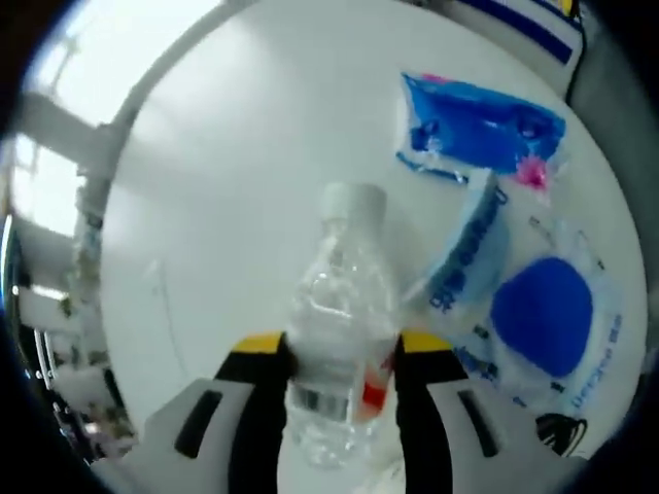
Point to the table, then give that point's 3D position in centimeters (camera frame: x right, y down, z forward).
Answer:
(227, 154), at (-13.6, -10.7, 23.0)

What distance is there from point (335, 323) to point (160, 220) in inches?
13.34

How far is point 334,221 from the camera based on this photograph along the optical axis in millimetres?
103

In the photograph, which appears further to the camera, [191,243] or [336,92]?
[191,243]

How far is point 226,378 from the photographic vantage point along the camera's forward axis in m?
0.064

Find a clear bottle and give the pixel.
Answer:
(340, 340)

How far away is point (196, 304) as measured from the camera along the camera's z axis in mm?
200

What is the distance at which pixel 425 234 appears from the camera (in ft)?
0.470

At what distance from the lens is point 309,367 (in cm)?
9.1

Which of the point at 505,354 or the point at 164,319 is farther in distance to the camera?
the point at 164,319

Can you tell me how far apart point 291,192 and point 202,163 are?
0.174m

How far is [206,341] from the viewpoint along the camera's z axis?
0.612 feet

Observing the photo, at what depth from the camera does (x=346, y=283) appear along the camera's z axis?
9.5cm

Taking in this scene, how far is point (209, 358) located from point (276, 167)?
214 millimetres

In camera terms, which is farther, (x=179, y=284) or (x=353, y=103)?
(x=179, y=284)

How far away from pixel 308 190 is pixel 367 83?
0.137 metres

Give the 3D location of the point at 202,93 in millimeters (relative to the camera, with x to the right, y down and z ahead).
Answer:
(-301, -330, 332)

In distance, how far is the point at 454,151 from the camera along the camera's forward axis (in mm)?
135

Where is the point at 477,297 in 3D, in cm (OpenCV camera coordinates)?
(9.0, 3.6, 11.7)
